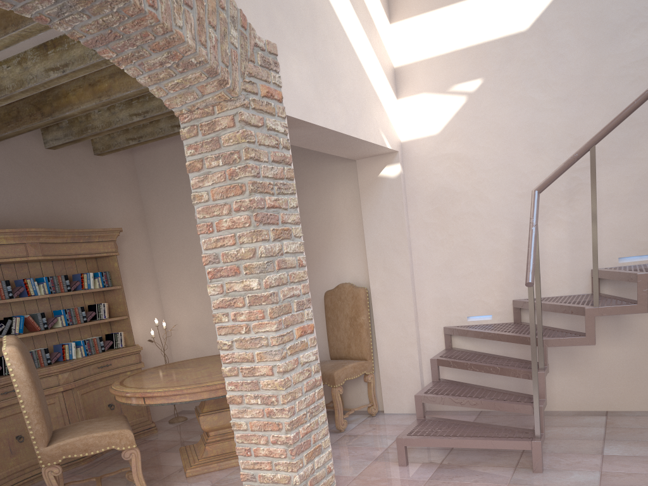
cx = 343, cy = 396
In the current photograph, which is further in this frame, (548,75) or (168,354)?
(168,354)

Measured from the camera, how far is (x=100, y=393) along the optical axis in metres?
5.23

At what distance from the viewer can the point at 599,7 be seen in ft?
12.9

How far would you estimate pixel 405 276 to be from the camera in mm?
4940

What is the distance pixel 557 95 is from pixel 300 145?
1.92 metres

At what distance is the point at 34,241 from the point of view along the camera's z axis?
458cm

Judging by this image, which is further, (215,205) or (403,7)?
(403,7)

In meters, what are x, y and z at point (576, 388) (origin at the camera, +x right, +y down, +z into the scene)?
(1.90, -0.06, 4.66)

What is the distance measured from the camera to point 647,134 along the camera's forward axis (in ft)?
13.2

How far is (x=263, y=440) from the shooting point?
3222 mm

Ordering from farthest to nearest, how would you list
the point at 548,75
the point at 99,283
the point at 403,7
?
the point at 99,283
the point at 403,7
the point at 548,75

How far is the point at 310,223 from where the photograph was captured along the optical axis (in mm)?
5291

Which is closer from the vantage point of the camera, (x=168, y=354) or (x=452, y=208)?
(x=452, y=208)

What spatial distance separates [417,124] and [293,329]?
2520 millimetres

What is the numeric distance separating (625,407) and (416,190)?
2.44 metres

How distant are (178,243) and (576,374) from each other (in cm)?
411

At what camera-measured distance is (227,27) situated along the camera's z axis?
2663 mm

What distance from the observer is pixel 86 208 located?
5420 mm

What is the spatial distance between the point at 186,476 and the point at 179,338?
2.46 meters

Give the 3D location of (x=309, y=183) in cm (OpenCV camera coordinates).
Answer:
(-31, -192, 520)

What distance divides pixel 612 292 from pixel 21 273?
4759mm

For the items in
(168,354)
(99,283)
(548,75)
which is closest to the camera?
(548,75)

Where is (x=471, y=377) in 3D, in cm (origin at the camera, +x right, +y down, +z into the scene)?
(112, -16, 501)
